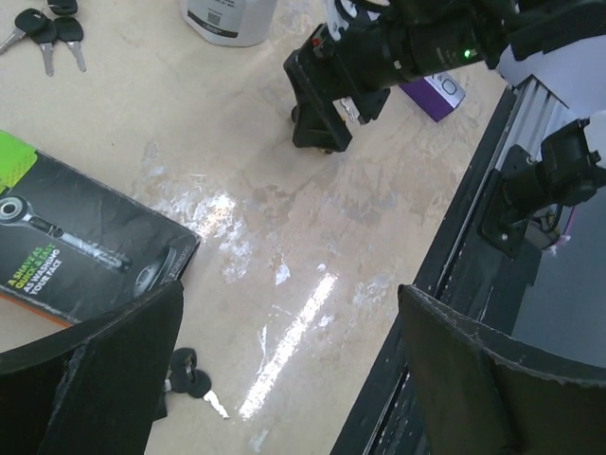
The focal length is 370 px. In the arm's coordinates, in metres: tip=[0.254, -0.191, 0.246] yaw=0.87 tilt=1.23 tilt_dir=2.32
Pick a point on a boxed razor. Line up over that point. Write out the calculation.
Boxed razor: pixel (82, 248)
Going straight down, the gripper lands at: (220, 338)
Gap right in the image ≈ -0.113 m
Gap up in the image ≈ 0.053 m
Image right, in the arm's axes = (cos(yaw), sin(yaw)) = (cos(0.87), sin(0.87)) = (0.645, 0.764)
Image up, in the arm's axes = (-sin(yaw), cos(yaw)) = (-0.764, 0.645)
Move = gap right × image right + gap up × image up = -0.113 × (0.645, 0.764) + 0.053 × (-0.764, 0.645) = (-0.113, -0.052) m
Goal = tip + move = (0.254, -0.191) + (-0.113, -0.052) = (0.141, -0.243) m
Length of the move = √((-0.113)² + (-0.052)²) = 0.124 m
Already lined up (within 0.02 m)? 0.124 ≥ 0.02, so no
